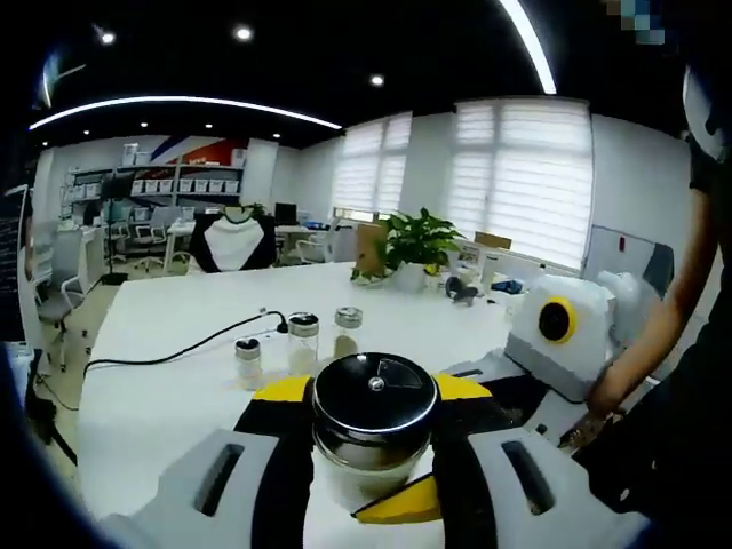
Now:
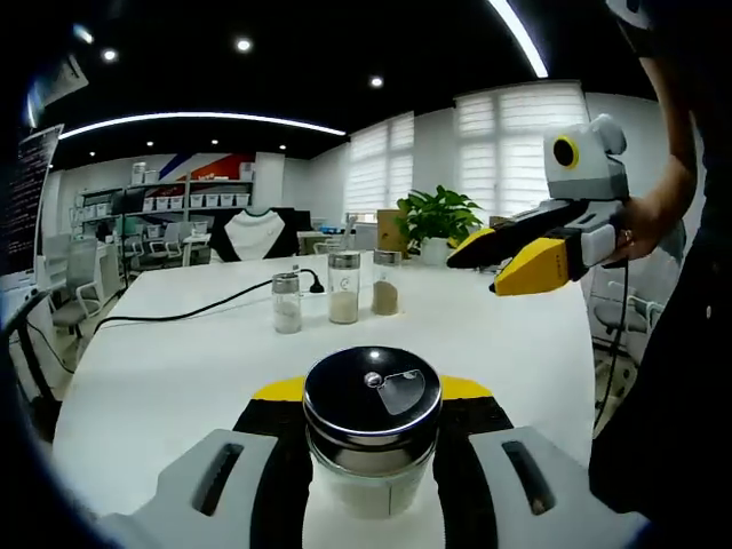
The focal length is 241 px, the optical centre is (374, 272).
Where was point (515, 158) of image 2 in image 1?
[510, 172]
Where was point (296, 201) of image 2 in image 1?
[284, 192]
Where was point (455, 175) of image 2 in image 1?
[446, 182]
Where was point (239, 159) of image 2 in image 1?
[232, 145]
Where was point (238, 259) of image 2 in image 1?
[217, 269]
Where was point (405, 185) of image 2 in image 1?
[395, 186]
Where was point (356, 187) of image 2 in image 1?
[345, 182]
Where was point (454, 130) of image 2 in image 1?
[451, 136]
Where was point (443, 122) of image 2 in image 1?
[441, 127]
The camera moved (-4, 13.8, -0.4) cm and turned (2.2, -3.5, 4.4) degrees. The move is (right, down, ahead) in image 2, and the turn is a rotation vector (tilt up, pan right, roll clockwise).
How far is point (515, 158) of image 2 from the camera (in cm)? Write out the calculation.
Same point in image 1: (510, 172)
Lens distortion: too large to triangulate
Estimated depth ≈ 207.2 cm
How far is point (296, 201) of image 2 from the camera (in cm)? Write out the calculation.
Same point in image 1: (284, 192)
Lens distortion: too large to triangulate
Estimated depth ≈ 531.5 cm
